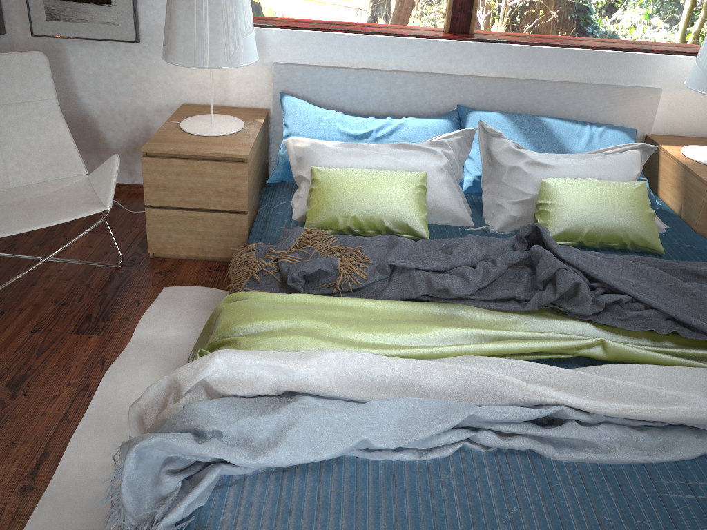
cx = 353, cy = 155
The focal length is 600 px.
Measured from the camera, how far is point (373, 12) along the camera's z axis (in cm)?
294

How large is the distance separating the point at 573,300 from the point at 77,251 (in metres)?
2.03

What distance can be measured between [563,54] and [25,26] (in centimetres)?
256

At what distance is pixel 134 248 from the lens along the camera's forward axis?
266cm

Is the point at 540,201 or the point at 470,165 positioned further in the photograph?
the point at 470,165

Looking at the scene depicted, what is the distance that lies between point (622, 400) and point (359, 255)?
2.81 ft

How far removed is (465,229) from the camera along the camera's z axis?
7.84 feet

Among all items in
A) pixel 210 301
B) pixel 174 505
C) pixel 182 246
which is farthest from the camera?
pixel 182 246

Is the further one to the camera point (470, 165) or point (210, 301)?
point (470, 165)

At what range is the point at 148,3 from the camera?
281 centimetres

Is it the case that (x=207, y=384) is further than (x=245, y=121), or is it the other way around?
(x=245, y=121)

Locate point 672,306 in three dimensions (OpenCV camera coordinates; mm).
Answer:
(929, 439, 1757)

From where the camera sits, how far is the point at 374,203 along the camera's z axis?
2243 millimetres

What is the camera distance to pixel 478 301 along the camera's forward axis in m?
1.81

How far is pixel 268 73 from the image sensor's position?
2.92 m

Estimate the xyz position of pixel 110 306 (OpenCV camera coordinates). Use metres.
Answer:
(-0.92, 0.57, 2.28)

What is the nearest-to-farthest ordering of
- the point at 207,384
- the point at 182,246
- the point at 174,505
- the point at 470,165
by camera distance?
the point at 174,505 < the point at 207,384 < the point at 182,246 < the point at 470,165

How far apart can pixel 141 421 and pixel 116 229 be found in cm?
148

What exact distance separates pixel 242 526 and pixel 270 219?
132 cm

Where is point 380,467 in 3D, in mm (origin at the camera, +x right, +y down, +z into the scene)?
(59, 693, 1339)

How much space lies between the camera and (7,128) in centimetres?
254

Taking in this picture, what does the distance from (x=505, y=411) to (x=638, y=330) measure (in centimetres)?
55

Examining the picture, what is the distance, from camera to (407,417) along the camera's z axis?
4.63 feet
